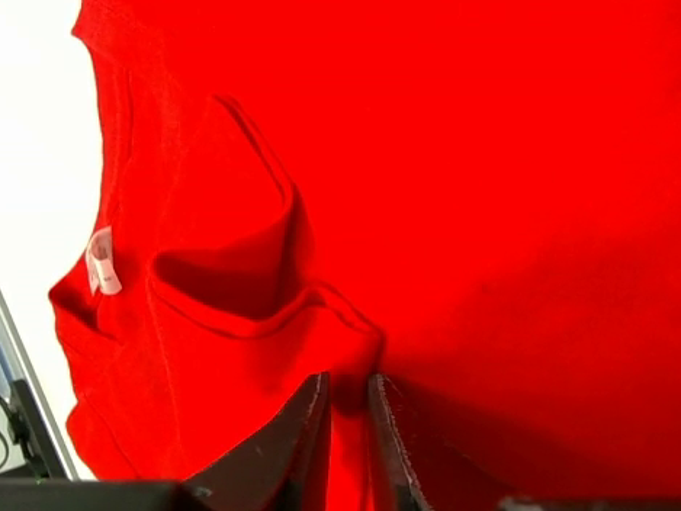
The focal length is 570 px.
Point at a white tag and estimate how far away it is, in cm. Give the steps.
Position in the image: (99, 257)
Edge pixels: (95, 233), (107, 293)
Size in the image = √((107 - 95)² + (293 - 233)²) = 61 px
Real size ≈ 2.7 cm
Distance = focal length × real size / size in the image = 570 × 2.7 / 61 = 25.2 cm
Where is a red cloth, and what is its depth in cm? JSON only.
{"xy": [537, 182], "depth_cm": 10.3}
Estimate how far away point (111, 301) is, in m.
0.271
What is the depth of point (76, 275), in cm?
30.3
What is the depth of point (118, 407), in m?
0.286
